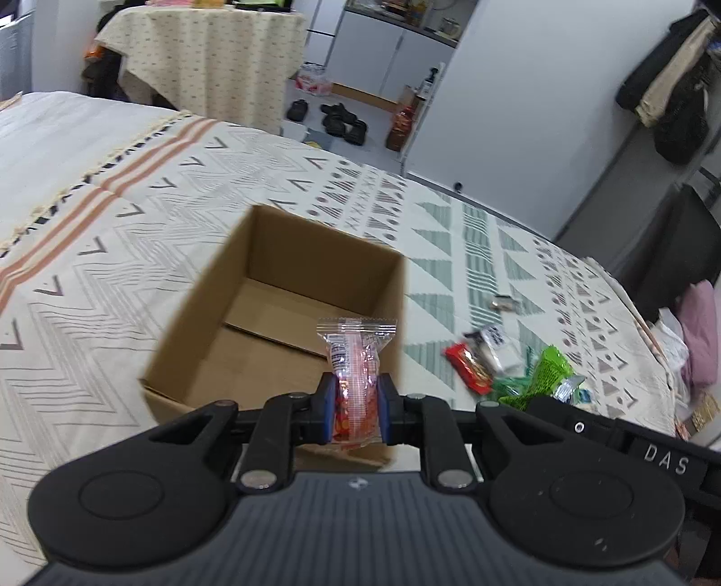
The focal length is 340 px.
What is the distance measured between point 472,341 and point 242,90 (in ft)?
2.463

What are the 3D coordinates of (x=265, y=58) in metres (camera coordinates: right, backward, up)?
(-0.226, -0.649, 0.596)

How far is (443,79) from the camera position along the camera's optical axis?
123.2 cm

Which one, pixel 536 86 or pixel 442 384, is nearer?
pixel 442 384

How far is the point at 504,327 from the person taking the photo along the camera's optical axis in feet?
1.425

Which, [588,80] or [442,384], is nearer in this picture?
[442,384]

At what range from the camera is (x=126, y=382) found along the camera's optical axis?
23.2 centimetres

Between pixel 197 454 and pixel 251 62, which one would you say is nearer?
pixel 197 454

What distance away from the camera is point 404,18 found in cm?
187.6

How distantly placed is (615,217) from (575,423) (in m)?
1.538

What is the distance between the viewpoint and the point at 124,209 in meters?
0.365

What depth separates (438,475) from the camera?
2.39 inches

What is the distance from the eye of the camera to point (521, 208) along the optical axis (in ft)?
5.080

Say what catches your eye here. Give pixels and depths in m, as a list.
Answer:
- patterned cover (135, 235): 0.344 m

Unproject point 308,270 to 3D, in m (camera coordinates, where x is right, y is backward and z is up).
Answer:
(-0.047, -0.323, 0.029)

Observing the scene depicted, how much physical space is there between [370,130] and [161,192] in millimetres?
1768

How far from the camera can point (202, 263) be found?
1.130 ft

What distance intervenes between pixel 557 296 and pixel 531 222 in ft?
4.154
